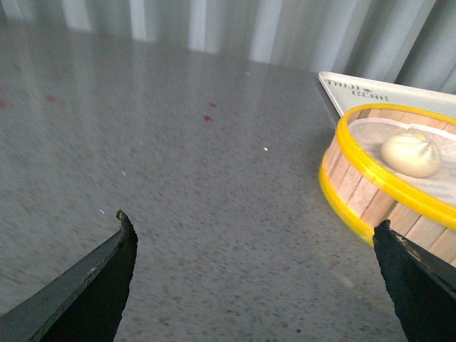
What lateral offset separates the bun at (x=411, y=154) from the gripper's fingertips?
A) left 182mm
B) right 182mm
B)

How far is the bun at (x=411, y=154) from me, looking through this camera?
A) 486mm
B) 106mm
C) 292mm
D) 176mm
C)

